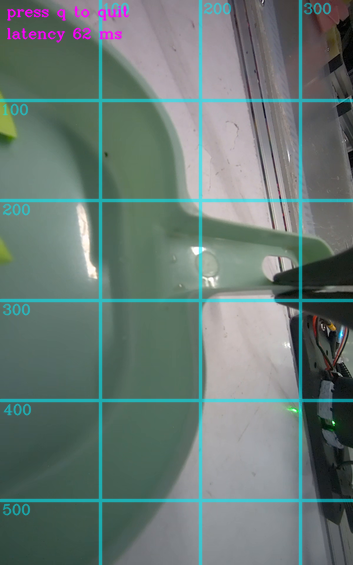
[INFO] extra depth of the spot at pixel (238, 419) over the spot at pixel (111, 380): 48 mm.
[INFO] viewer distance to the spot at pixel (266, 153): 214 mm.
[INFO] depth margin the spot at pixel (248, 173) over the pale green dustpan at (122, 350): 92 mm.
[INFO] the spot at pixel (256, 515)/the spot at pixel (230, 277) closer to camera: The spot at pixel (230, 277).
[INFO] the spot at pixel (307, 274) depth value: 72 mm.
